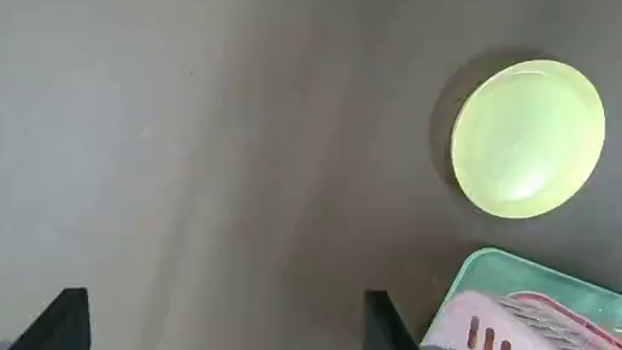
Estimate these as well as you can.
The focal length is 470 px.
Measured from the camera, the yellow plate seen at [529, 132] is 543 millimeters away.
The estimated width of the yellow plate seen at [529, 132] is 184 millimeters.
